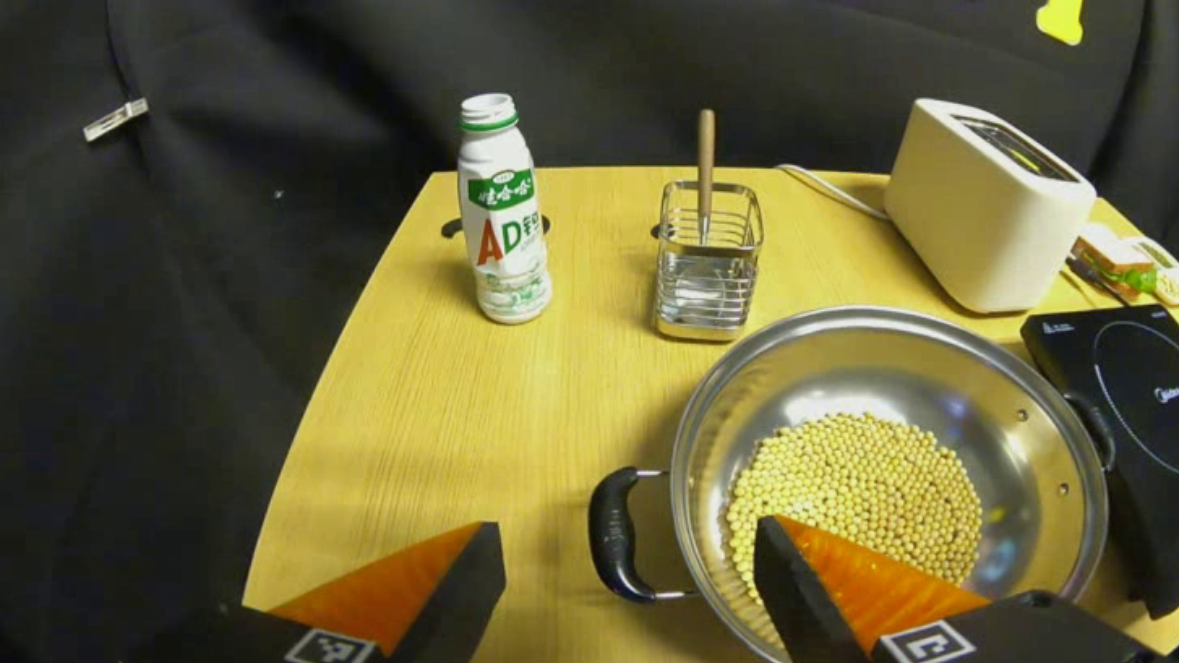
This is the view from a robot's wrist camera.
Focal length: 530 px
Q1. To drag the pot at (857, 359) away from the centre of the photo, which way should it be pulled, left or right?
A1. right

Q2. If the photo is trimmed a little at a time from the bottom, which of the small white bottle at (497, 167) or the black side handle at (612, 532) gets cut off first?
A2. the black side handle

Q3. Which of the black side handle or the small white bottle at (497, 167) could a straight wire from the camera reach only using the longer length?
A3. the small white bottle

